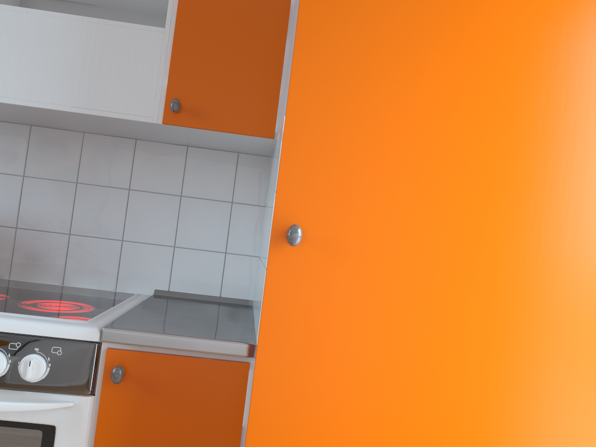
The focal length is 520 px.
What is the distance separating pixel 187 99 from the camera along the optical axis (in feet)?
5.03

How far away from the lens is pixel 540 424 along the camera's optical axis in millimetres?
952

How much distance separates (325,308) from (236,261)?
953 millimetres

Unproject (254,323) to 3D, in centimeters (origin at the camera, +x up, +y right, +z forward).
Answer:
(-31, -8, 149)

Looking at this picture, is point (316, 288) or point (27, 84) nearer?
point (316, 288)

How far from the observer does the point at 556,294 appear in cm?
96

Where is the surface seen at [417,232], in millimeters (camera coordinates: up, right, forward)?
(-28, 253, 970)

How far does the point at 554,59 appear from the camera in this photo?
38.6 inches

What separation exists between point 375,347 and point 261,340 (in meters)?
0.21

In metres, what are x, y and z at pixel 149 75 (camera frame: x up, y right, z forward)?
(0.42, -0.40, 1.54)

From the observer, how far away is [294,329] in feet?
3.17

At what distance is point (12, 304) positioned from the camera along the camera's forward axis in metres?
1.35

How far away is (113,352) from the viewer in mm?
1194

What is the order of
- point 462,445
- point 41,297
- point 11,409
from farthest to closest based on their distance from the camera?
point 41,297 > point 11,409 > point 462,445

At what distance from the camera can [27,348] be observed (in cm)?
117

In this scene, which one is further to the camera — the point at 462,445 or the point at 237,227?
the point at 237,227

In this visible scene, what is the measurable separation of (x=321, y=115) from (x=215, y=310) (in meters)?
0.87

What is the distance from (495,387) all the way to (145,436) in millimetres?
775

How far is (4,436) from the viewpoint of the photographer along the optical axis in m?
1.17

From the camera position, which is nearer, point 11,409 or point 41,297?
point 11,409

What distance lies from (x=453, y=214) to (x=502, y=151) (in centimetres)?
15

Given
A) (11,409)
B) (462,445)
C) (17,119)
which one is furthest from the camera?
(17,119)

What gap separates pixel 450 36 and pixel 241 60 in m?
0.73
